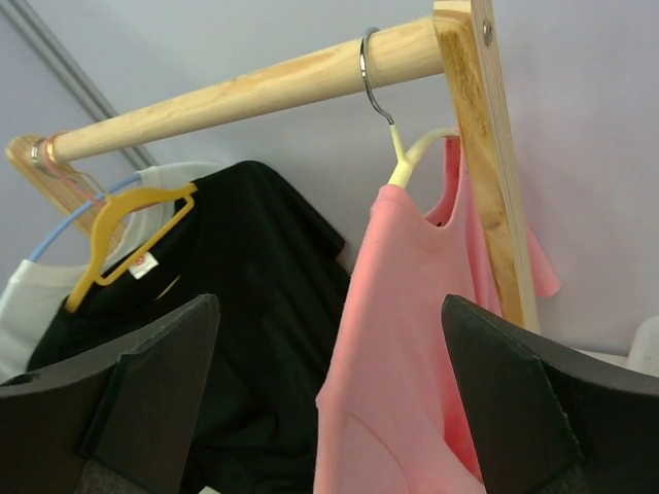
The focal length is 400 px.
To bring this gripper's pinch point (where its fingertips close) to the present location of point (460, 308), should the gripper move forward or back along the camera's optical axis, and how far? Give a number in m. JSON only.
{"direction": "back", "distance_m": 0.021}

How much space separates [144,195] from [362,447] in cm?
41.7

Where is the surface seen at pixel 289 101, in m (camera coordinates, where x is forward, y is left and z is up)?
(0.255, 0.028, 0.095)

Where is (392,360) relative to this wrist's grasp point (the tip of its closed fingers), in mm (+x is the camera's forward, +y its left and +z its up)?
(71, -34, -40)

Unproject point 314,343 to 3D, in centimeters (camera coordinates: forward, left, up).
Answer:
(59.6, 2.8, -13.6)

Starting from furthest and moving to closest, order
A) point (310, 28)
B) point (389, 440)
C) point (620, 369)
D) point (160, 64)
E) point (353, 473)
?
point (160, 64), point (310, 28), point (389, 440), point (353, 473), point (620, 369)

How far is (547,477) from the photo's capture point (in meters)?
0.077

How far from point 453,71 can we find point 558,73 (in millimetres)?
230

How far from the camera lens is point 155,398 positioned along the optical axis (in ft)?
0.318

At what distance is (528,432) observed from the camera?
8.4 cm

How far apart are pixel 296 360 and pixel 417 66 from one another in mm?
471

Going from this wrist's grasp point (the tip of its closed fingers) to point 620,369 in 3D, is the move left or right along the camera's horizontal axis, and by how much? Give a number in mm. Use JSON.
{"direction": "right", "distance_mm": 58}

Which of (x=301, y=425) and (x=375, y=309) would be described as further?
(x=301, y=425)

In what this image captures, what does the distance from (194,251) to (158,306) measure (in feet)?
0.268

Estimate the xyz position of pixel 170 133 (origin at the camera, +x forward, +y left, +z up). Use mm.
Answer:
(329, 134, 97)

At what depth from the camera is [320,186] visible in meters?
0.602

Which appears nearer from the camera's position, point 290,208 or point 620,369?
point 620,369

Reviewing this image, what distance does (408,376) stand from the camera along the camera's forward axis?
0.239 m

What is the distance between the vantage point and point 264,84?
0.836ft

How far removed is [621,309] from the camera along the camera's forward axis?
1.716 feet

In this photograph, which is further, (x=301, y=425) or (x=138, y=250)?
(x=301, y=425)

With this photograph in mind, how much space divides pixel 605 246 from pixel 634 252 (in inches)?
1.15

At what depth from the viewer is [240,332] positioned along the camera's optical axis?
57.2 centimetres

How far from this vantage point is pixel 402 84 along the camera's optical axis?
42.7 centimetres

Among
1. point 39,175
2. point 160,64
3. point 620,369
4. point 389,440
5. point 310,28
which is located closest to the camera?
point 620,369

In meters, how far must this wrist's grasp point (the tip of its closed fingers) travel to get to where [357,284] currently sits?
0.056

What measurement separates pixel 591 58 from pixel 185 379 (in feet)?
1.291
